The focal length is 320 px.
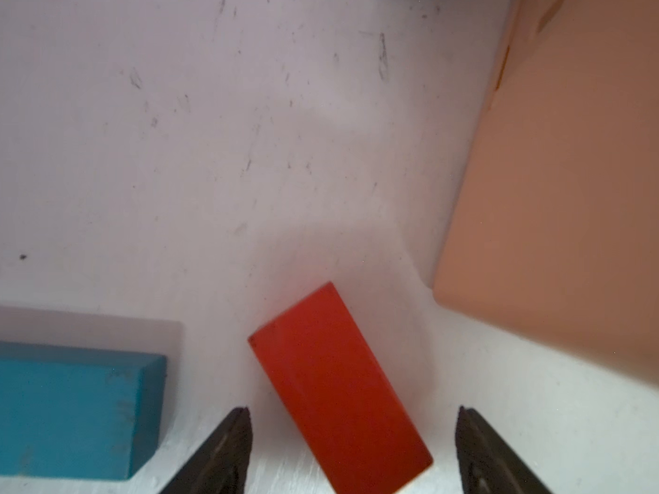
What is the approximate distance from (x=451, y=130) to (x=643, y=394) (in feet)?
0.372

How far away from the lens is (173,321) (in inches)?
4.16

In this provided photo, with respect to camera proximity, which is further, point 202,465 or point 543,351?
point 543,351

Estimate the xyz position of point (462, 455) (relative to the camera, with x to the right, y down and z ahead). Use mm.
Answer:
(39, 57, 89)

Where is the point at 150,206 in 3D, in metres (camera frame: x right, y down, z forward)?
(-0.058, -0.012, 0.107)

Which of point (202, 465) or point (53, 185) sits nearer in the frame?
point (202, 465)

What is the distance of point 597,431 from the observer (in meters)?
0.105

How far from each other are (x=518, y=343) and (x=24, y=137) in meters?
0.177

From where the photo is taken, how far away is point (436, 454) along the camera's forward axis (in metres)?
0.105

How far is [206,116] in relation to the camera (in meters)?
0.109

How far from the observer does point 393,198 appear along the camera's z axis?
0.357 ft

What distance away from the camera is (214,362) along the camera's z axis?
105 millimetres

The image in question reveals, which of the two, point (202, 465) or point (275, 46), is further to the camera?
point (275, 46)

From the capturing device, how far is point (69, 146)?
0.108 meters

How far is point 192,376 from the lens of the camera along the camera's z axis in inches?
4.14

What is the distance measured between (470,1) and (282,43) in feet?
0.231

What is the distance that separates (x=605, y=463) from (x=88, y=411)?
6.55 inches

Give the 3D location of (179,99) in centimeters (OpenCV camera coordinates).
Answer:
(-5.0, -4.6, 10.9)

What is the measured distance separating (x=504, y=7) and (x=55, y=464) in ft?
0.648

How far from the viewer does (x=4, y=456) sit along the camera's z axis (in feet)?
0.293

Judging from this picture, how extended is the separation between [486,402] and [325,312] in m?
0.066
